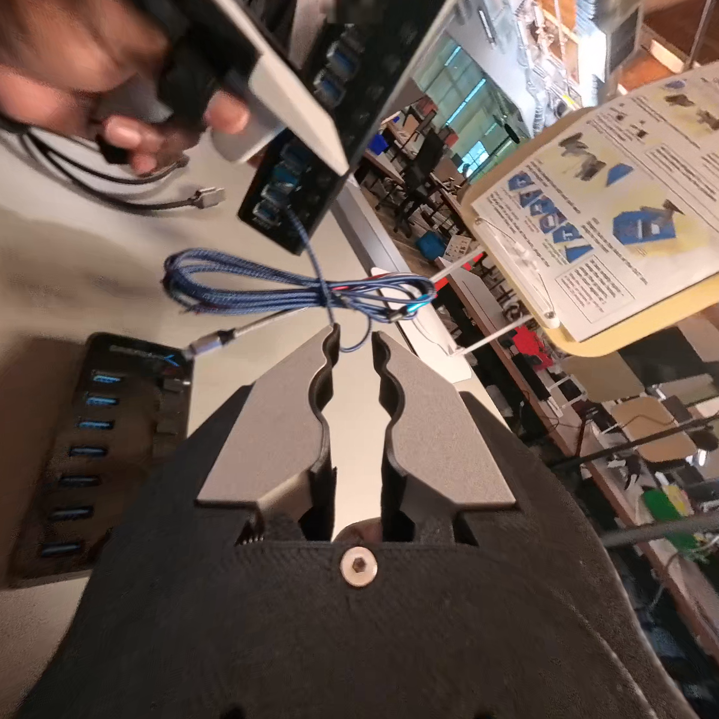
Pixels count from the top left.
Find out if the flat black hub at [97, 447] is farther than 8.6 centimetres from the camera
yes
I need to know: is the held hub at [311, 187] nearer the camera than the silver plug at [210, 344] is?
no
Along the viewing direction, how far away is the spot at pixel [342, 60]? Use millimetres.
approximately 162 millimetres
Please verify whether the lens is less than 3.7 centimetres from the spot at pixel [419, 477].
no
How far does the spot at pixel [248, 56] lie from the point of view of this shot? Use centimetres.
approximately 14.2 centimetres
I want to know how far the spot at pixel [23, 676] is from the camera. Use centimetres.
approximately 10.4 centimetres
